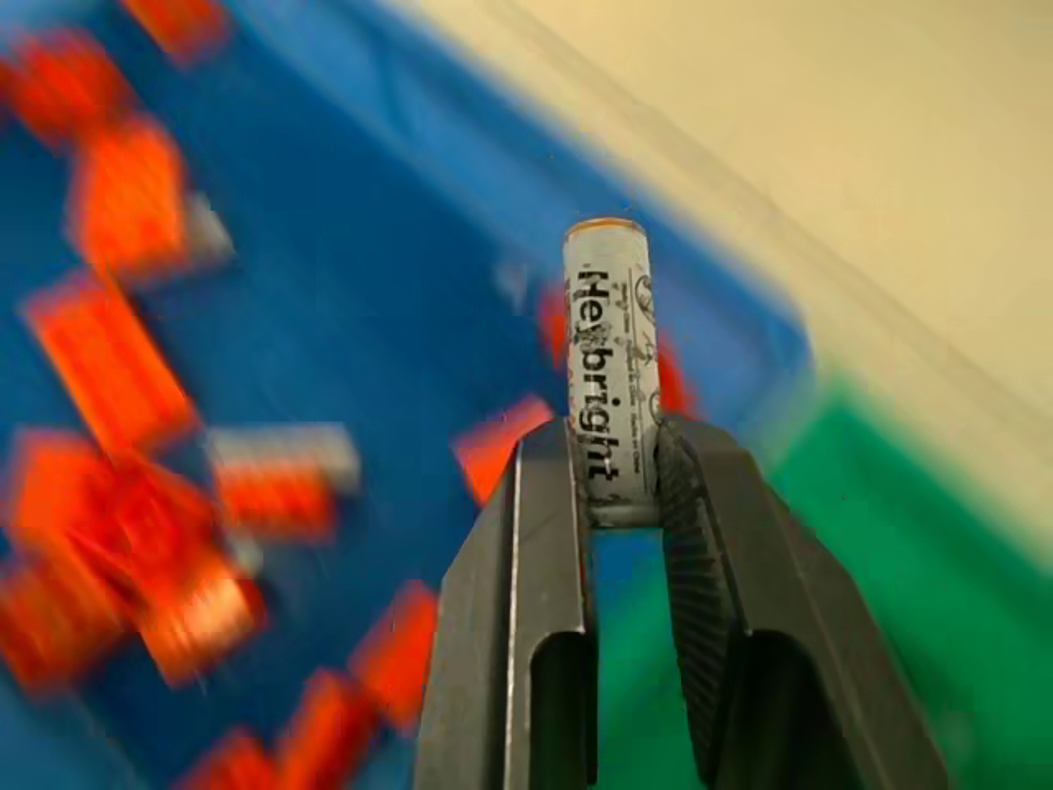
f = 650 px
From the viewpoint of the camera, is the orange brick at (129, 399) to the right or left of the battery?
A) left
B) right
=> A
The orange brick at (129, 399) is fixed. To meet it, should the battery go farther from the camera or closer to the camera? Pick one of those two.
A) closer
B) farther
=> B
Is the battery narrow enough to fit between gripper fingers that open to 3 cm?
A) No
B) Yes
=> B
